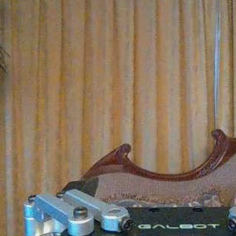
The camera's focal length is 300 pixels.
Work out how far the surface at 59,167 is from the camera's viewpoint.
about 2.28 m
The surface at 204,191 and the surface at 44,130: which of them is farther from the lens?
the surface at 44,130
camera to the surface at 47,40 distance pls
about 2.23 m
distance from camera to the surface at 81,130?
about 2.26 m
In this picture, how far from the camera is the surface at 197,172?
about 1.73 m
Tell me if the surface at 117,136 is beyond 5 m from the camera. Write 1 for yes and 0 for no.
0
